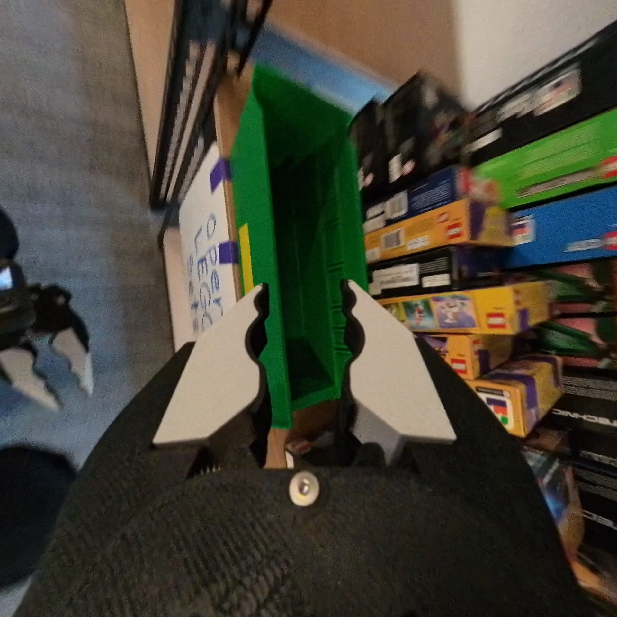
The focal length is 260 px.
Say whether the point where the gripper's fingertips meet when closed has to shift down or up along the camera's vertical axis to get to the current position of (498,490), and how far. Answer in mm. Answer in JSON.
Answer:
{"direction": "down", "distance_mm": 51}

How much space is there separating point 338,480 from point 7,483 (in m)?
0.66

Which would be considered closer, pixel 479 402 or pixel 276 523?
pixel 276 523

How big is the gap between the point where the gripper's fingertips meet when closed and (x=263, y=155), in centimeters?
12.2

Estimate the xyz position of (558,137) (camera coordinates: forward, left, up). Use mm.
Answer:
(304, -294, 201)

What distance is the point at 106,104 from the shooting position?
0.77 m

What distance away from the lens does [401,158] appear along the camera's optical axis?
1.073 feet

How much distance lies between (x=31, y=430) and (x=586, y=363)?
110.9cm

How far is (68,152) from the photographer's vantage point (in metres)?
0.71

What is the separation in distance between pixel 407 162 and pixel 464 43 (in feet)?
1.86

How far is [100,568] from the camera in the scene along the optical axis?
0.134 ft

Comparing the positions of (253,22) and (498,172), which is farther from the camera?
(498,172)

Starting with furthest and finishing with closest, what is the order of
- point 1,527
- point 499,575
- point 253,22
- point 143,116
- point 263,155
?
point 143,116, point 1,527, point 253,22, point 263,155, point 499,575

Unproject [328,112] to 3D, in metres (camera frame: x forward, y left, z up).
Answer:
(0.248, -0.019, 0.187)

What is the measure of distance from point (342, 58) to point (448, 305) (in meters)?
0.40

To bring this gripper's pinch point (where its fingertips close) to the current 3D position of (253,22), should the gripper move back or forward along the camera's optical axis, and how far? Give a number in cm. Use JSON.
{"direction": "forward", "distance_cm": 9.1}

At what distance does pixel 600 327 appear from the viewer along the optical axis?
0.988ft

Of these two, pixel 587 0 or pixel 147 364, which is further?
pixel 147 364

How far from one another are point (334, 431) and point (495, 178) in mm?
404

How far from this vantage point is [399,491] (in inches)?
1.96

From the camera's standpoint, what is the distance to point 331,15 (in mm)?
381

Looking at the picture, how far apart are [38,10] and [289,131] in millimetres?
1027

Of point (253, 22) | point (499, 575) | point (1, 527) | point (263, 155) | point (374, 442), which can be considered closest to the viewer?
point (499, 575)

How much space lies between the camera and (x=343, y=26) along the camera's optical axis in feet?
1.29

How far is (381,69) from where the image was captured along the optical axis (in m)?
0.44

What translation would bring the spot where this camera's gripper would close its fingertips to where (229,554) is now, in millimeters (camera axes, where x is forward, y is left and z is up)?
(-111, 11, -53)

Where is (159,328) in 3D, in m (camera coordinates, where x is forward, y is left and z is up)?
(0.818, 0.471, -0.063)
